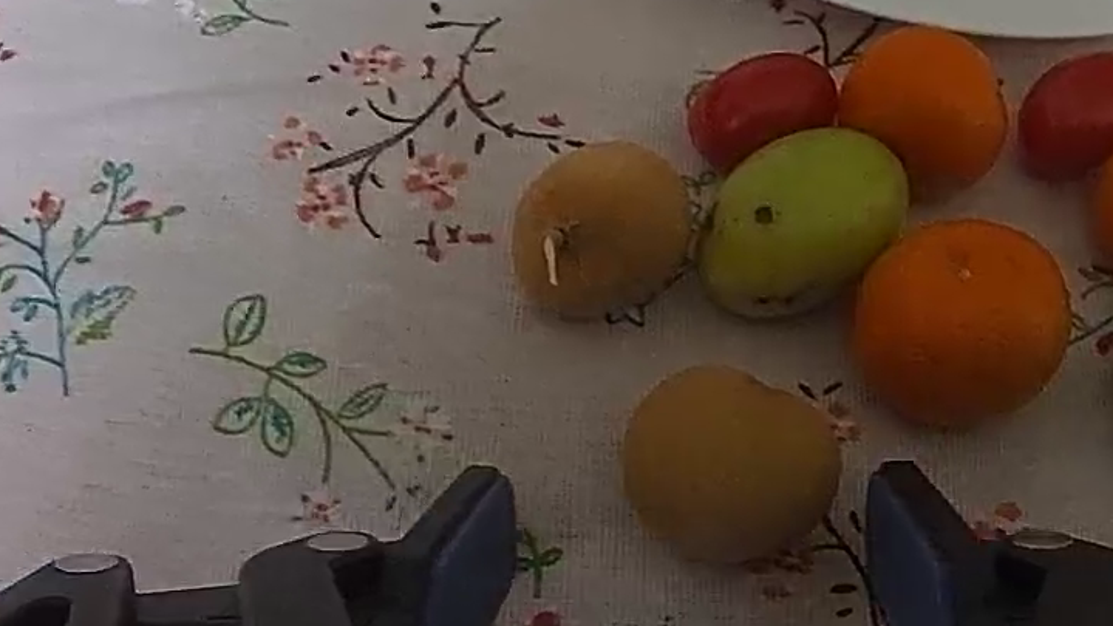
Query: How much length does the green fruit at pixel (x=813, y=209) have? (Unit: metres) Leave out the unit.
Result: 0.036
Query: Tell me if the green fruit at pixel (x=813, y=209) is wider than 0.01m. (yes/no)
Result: yes
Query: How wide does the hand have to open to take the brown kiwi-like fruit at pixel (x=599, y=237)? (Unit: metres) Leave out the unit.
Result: 0.029
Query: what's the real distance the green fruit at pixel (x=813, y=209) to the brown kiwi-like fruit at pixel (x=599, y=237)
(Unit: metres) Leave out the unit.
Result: 0.033
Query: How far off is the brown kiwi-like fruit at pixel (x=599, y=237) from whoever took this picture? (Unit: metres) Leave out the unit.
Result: 0.174
